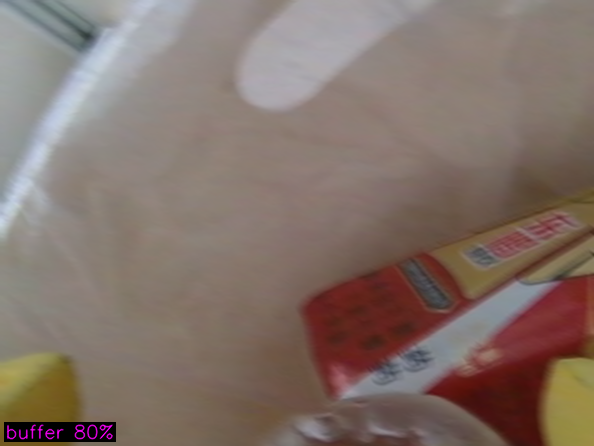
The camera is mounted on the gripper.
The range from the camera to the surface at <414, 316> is 168 mm.
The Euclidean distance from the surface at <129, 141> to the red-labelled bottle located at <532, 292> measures 112 mm.
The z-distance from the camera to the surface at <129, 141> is 137 mm.
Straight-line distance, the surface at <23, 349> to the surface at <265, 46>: 88 mm.
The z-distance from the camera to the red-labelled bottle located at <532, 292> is 162 mm.
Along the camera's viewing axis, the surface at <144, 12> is 124 mm out.
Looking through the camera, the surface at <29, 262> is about 131 mm away.
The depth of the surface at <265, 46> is 142 mm.
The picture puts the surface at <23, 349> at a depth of 133 mm.
